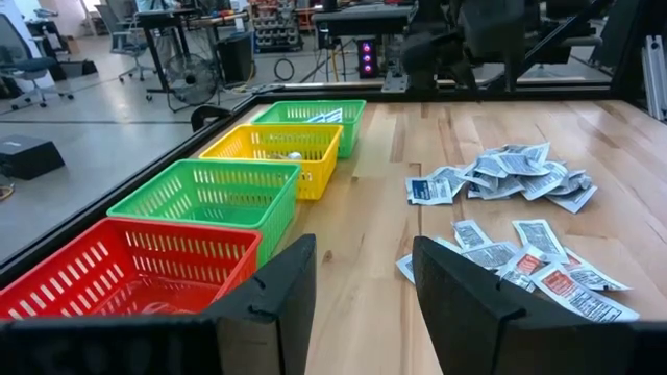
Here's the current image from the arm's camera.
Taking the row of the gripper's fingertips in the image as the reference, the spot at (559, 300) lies below it.
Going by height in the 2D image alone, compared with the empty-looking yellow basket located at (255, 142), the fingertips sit lower.
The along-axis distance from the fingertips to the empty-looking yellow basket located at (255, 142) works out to 38.7 centimetres.
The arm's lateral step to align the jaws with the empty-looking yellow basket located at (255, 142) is 12.9 centimetres left.
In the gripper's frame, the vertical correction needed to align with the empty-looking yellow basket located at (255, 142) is 4.6 centimetres down.
